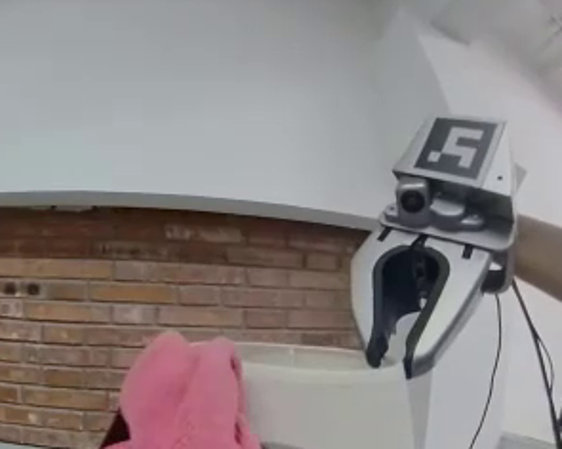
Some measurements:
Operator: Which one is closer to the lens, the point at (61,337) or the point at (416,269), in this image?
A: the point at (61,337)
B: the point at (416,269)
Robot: B
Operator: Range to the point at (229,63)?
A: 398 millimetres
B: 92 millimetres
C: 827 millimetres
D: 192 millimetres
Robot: C
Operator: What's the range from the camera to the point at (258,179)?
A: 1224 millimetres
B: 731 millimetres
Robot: B
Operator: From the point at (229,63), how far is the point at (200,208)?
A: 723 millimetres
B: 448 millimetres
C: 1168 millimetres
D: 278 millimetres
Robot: B
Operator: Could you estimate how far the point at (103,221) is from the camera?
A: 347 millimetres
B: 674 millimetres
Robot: B
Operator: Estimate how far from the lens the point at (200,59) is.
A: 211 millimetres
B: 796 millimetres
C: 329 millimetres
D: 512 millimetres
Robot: B
